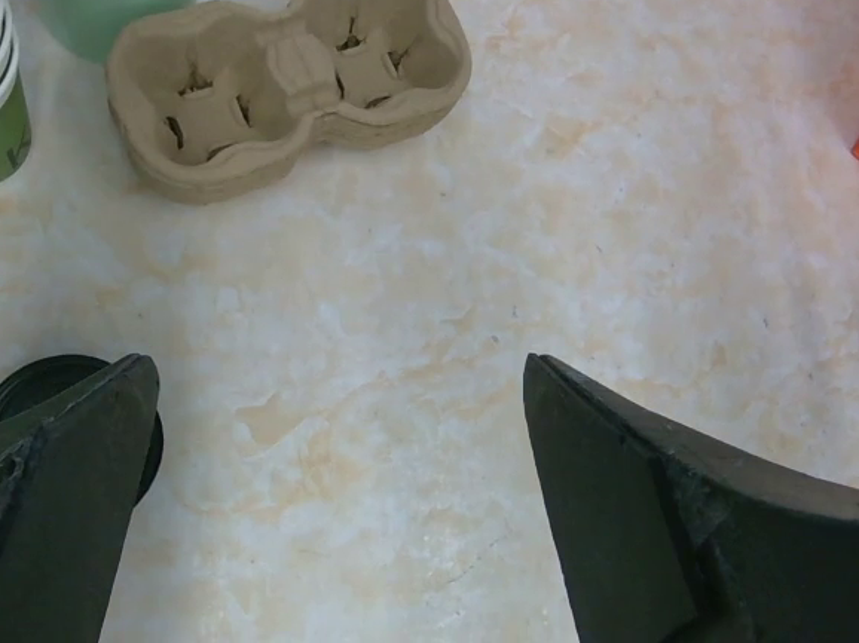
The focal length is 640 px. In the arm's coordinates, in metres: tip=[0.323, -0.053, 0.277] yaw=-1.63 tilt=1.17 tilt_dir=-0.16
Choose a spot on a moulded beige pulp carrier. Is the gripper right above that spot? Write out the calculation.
Moulded beige pulp carrier: pixel (241, 85)
Spot straight below the gripper: (235, 436)
Offset right in the picture ≈ -0.011 m
Offset up in the picture ≈ 0.210 m
Picture right, in the arm's axes = (cos(yaw), sin(yaw)) = (cos(-1.63), sin(-1.63)) = (-0.059, -0.998)
Picture up, in the arm's axes = (-sin(yaw), cos(yaw)) = (0.998, -0.059)
Move = offset right × picture right + offset up × picture up = -0.011 × (-0.059, -0.998) + 0.210 × (0.998, -0.059) = (0.210, -0.001) m
New position = tip + move = (0.323, -0.053) + (0.210, -0.001) = (0.533, -0.054) m
Distance to move = √(0.210² + (-0.001)²) = 0.210 m
Lined up (within 0.02 m)? 0.210 ≥ 0.02, so no
